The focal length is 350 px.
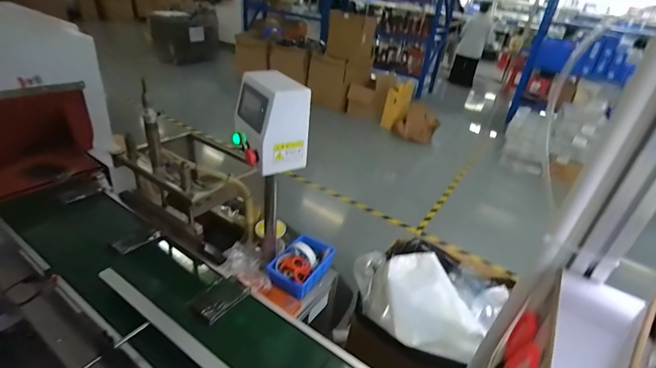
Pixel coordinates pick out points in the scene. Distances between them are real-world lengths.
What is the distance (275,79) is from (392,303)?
2.669ft

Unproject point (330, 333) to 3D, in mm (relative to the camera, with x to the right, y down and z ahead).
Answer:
(10, 741, 1749)

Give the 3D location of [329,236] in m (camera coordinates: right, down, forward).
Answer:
(0.012, 0.410, 2.788)

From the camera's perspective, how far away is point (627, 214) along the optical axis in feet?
1.37

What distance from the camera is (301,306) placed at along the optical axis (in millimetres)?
998

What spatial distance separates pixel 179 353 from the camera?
804mm

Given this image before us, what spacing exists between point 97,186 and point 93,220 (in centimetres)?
20.3

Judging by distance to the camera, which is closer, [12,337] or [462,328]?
[462,328]

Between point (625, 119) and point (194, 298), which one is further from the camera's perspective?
point (194, 298)

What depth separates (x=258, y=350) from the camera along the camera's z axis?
1009 mm

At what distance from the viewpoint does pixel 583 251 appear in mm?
469

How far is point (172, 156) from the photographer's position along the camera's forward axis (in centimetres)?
94.4

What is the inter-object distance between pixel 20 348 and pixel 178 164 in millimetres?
1043

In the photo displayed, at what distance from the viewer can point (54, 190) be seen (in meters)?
1.17

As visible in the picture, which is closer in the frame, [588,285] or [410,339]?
[588,285]

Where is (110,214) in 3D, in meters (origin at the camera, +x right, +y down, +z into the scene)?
(-0.777, 0.109, 1.271)

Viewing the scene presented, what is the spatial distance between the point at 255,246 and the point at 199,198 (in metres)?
0.31

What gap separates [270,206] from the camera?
98.9 cm

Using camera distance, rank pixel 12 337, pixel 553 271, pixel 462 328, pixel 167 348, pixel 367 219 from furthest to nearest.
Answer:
pixel 367 219, pixel 12 337, pixel 462 328, pixel 167 348, pixel 553 271

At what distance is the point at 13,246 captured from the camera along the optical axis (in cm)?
108.4

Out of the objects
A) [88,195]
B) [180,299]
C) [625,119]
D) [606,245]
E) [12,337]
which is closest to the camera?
[625,119]

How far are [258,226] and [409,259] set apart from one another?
55.3 centimetres

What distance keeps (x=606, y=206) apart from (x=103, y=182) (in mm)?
1369
